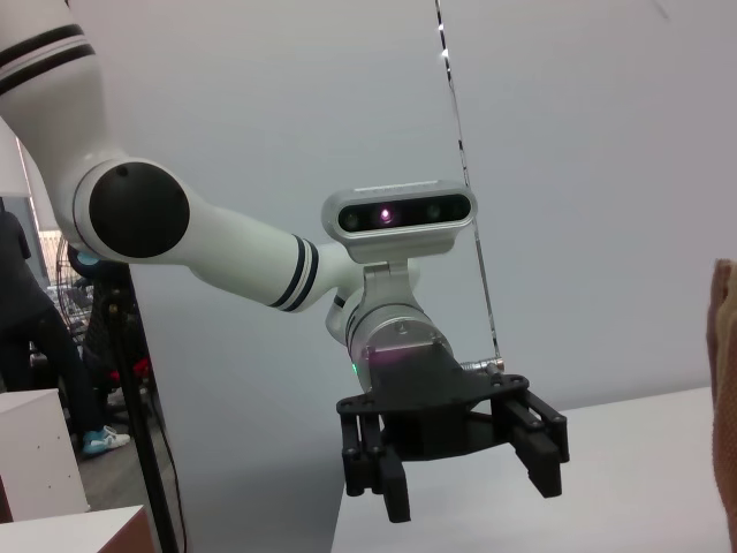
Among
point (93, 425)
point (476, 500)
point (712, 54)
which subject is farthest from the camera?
point (93, 425)

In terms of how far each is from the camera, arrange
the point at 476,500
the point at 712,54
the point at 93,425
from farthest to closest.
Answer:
the point at 93,425
the point at 712,54
the point at 476,500

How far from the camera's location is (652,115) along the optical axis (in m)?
0.801

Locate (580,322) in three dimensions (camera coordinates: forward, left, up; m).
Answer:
(0.833, -0.243, -0.052)

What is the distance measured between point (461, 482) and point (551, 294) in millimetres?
258

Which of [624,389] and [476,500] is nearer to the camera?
[476,500]

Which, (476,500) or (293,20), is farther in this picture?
(293,20)

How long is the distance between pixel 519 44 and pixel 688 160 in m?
0.234

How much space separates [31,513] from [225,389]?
119.3 cm

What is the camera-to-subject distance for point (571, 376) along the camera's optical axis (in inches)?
33.14

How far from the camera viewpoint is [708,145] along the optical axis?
0.803 metres

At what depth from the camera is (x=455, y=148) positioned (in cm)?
81.0

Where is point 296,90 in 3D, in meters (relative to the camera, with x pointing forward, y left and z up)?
(0.804, 0.092, 0.216)

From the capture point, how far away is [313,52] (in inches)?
31.46

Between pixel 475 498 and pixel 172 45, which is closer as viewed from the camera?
pixel 475 498

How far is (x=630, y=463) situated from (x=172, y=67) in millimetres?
646

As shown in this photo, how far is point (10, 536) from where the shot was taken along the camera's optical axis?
2.153 feet

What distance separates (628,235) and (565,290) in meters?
0.095

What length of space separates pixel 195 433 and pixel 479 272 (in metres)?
0.392

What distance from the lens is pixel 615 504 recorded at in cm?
60.4

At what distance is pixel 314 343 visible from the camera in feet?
2.713

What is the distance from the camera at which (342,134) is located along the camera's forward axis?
809 millimetres

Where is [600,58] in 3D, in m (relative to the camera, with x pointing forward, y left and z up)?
(0.794, -0.253, 0.248)
